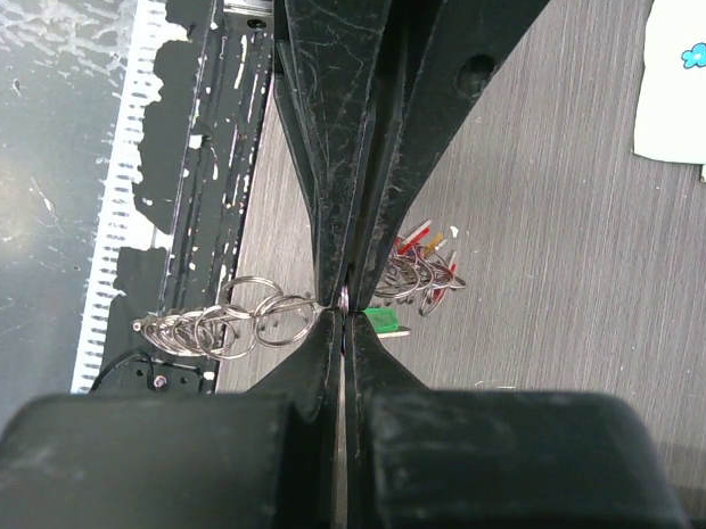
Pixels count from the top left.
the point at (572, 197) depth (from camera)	41.6 cm.
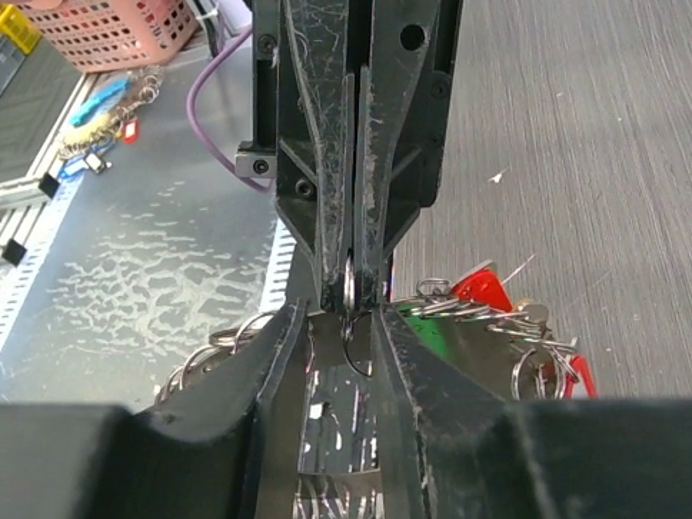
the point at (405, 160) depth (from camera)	19.5 cm.
